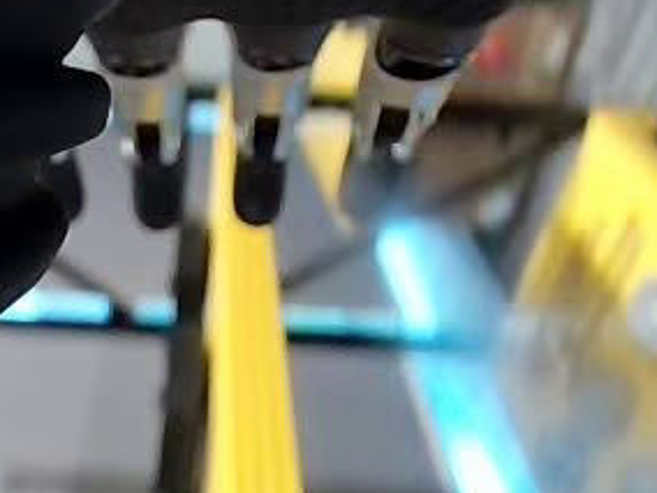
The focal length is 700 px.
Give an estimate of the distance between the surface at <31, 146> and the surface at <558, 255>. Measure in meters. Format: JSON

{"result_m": 0.976}

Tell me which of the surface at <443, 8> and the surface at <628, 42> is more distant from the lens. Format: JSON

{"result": "surface at <628, 42>"}

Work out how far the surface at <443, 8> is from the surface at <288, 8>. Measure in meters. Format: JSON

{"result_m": 0.019}

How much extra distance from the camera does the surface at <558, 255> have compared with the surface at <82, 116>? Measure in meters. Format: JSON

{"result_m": 0.922}

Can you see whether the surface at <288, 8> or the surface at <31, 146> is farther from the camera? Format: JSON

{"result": "surface at <288, 8>"}

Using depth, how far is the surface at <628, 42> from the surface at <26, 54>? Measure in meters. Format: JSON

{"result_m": 1.371}

